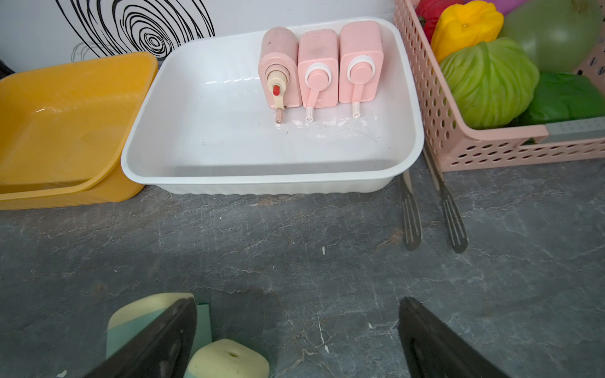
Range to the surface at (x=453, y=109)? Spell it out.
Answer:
Two hundred three millimetres.
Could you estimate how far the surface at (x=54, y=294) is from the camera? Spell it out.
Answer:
Two hundred seventy-nine millimetres.
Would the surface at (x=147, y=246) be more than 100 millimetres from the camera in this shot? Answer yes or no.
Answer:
Yes.
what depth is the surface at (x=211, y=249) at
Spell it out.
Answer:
Two hundred seventy-one millimetres.
